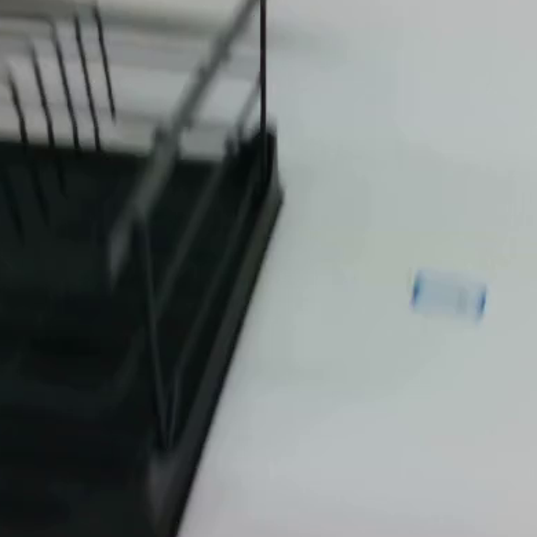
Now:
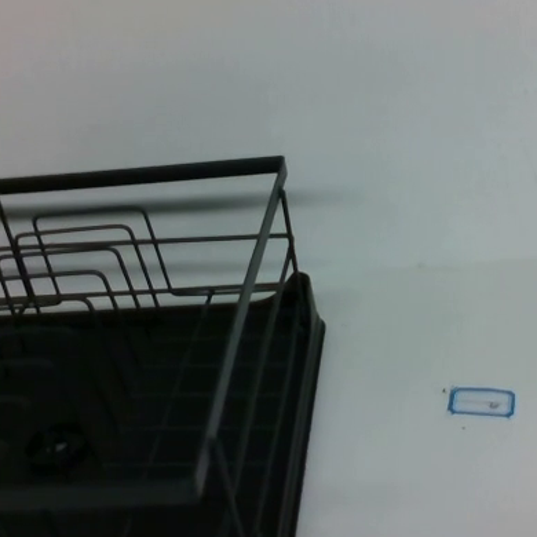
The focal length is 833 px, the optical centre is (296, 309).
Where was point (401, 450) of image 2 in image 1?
[352, 332]
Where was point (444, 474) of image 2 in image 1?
[398, 361]
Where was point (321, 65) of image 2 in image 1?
out of view
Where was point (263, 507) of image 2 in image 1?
[186, 361]
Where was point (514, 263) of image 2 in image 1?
[500, 164]
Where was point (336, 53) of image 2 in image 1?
out of view
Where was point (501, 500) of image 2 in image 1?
[460, 395]
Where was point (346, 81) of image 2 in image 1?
out of view
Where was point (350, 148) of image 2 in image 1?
out of view
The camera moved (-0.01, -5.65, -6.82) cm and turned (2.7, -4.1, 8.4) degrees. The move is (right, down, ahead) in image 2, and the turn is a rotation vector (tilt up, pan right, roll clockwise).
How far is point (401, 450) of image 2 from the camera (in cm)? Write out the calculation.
Same point in image 1: (352, 332)
Lens distortion: small
Without the rotation = (352, 332) rotated by (-2.7, 4.1, -8.4) degrees = (418, 359)
Parallax in y = 359 − 450 = -91 px
Pixels from centre = 359 − 309 = 50 px
Depth = (focal length × move down − pixels from centre × move ahead) ÷ parallax = (833 × (-5.65) − 50 × (-6.82)) ÷ (-91) = (-4706.45 − (-341)) ÷ (-91) = -4365.45 ÷ (-91) = 48.0 cm
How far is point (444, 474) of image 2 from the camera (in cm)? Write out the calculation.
Same point in image 1: (398, 361)
Lens distortion: small
Without the rotation = (398, 361) rotated by (-2.7, 4.1, -8.4) degrees = (469, 381)
Parallax in y = 381 − 474 = -93 px
Pixels from centre = 381 − 309 = 72 px
Depth = (focal length × move down − pixels from centre × move ahead) ÷ parallax = (833 × (-5.65) − 72 × (-6.82)) ÷ (-93) = (-4706.45 − (-491.04)) ÷ (-93) = -4215.41 ÷ (-93) = 45.3 cm
